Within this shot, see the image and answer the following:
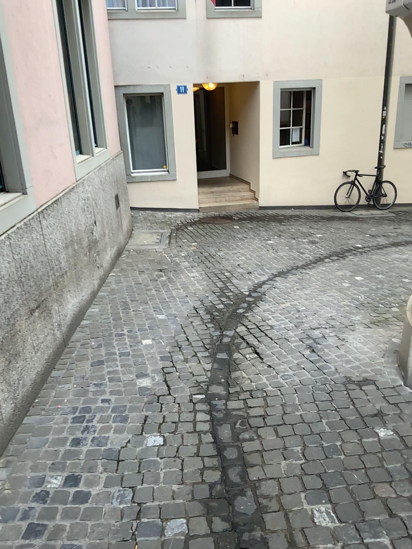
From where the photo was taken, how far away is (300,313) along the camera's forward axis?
4391 millimetres

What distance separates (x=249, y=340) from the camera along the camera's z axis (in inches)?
152

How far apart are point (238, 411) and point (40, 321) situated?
1.46 meters

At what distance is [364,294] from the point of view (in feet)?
16.0

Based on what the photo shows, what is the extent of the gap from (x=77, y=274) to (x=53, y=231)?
2.41 feet

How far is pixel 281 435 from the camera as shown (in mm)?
2564

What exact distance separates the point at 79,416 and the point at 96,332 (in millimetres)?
1311

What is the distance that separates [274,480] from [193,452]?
47 cm

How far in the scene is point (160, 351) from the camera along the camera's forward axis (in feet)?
12.2

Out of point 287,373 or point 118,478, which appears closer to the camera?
point 118,478

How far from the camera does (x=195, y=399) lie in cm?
301

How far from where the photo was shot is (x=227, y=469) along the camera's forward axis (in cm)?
233

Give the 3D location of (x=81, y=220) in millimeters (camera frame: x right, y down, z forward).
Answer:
(-1231, -474, 4547)

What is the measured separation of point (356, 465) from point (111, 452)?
127 cm

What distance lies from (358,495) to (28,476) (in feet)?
5.23

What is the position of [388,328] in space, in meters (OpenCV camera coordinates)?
(1.61, 0.52, 4.01)

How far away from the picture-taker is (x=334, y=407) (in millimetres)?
2785

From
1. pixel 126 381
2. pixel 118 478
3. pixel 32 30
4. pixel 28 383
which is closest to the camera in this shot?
pixel 118 478

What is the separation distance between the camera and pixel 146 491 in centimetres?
219

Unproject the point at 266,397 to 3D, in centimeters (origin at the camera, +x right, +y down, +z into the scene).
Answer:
(40, 84, 298)

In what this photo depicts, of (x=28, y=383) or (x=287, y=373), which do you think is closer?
(x=28, y=383)

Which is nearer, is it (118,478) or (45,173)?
(118,478)

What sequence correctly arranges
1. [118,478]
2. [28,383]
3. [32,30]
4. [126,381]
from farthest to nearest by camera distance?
[32,30]
[126,381]
[28,383]
[118,478]
